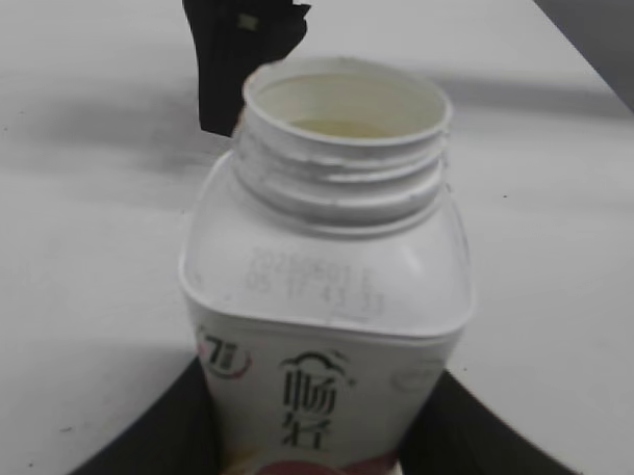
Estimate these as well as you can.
Q: How far off is the bottle at (327, 312) from the hand's fingertips (meters)?
A: 0.044 meters
